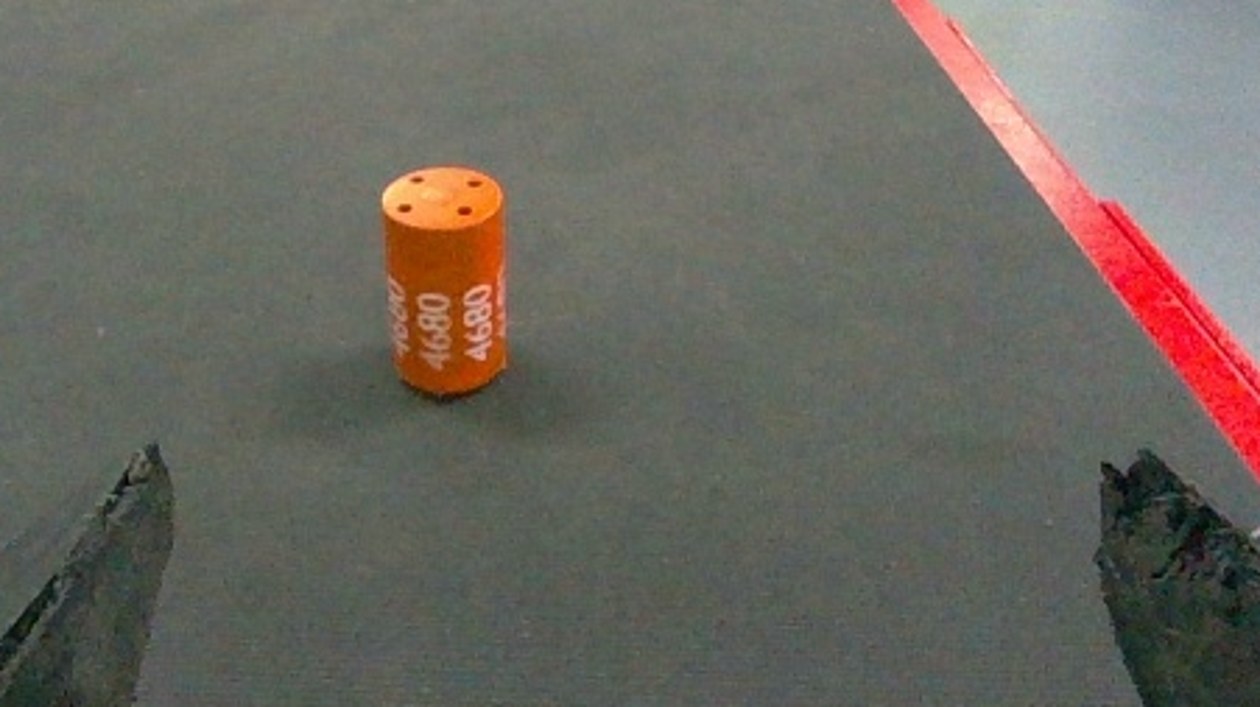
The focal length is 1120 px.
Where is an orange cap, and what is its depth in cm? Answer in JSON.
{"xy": [445, 280], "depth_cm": 40.3}
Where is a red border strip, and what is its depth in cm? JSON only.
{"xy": [1169, 300], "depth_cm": 48.0}
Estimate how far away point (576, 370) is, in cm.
44.6
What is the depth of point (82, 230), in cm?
54.6
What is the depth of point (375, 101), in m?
0.684
